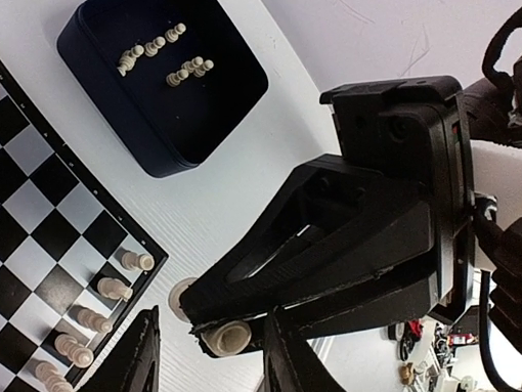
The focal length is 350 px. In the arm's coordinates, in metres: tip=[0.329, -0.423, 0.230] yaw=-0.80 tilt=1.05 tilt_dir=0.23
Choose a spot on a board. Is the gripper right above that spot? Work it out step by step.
Board: pixel (9, 232)
Going straight down, the gripper lands at: (211, 325)
Offset right in the image ≈ -0.027 m
Offset up in the image ≈ 0.040 m
Image right, in the arm's axes = (cos(yaw), sin(yaw)) = (cos(-0.80), sin(-0.80)) = (0.697, -0.717)
Image up, in the arm's axes = (-sin(yaw), cos(yaw)) = (0.717, 0.697)
Move = offset right × image right + offset up × image up = -0.027 × (0.697, -0.717) + 0.040 × (0.717, 0.697) = (0.010, 0.047) m
Goal = tip + move = (0.329, -0.423) + (0.010, 0.047) = (0.339, -0.376) m
Distance to move = √(0.010² + 0.047²) = 0.048 m
Lined up (within 0.02 m)? 0.048 ≥ 0.02, so no
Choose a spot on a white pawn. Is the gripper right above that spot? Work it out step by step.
White pawn: pixel (112, 289)
Going straight down, the gripper lands at: (211, 325)
Offset right in the image ≈ 0.053 m, ignoring height (the point only appears left of the landing spot because of the viewpoint)
Offset up in the image ≈ 0.006 m
Image right, in the arm's axes = (cos(yaw), sin(yaw)) = (cos(-0.80), sin(-0.80)) = (0.697, -0.717)
Image up, in the arm's axes = (-sin(yaw), cos(yaw)) = (0.717, 0.697)
Move = offset right × image right + offset up × image up = 0.053 × (0.697, -0.717) + 0.006 × (0.717, 0.697) = (0.041, -0.034) m
Goal = tip + move = (0.329, -0.423) + (0.041, -0.034) = (0.370, -0.457) m
Distance to move = √(0.041² + (-0.034)²) = 0.053 m
Lined up (within 0.02 m)? 0.053 ≥ 0.02, so no
